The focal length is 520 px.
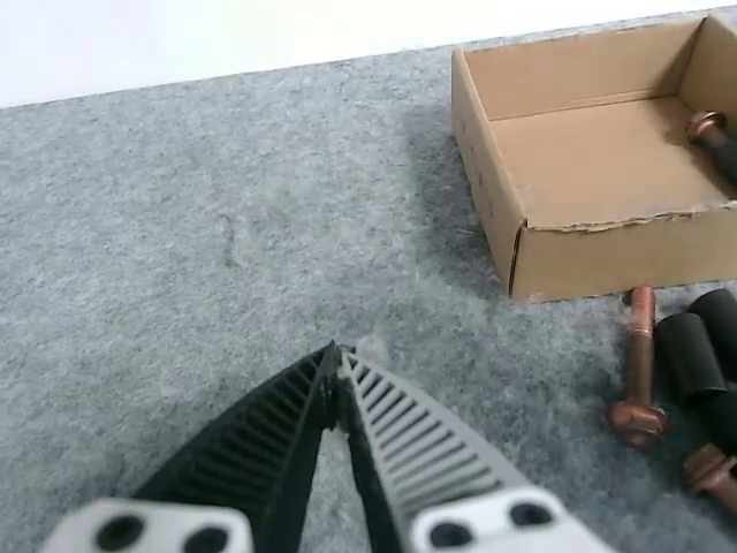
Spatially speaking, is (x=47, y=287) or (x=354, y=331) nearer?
(x=354, y=331)

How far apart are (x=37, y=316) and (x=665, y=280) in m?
0.306

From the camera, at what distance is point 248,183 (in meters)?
0.327

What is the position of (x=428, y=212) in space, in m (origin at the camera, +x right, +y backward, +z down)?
(0.033, -0.287, -0.036)

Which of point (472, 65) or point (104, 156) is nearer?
point (472, 65)

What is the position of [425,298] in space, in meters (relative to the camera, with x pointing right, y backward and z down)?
(0.027, -0.246, 0.010)

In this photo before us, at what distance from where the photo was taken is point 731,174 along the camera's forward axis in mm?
263

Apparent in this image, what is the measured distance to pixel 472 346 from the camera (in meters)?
0.224

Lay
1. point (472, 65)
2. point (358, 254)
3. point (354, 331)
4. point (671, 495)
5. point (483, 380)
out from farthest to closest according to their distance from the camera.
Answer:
point (472, 65) → point (358, 254) → point (354, 331) → point (483, 380) → point (671, 495)

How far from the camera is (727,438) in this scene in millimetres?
175

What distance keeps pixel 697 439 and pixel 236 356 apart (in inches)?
7.33

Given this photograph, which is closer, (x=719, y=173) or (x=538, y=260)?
(x=538, y=260)

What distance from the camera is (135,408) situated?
226 mm

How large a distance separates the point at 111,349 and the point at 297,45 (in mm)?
285

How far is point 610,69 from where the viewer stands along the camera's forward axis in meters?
0.312

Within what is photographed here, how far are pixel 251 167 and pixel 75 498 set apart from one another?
212 mm

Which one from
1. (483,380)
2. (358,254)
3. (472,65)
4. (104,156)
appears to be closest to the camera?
(483,380)

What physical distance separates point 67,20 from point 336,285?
1.067 ft

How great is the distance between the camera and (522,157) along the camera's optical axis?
11.98 inches

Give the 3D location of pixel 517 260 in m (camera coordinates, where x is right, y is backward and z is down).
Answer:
(0.061, -0.213, -0.007)

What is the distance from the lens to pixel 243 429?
0.099 metres

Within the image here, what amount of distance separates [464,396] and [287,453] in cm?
12.9

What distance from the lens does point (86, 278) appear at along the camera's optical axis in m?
0.287
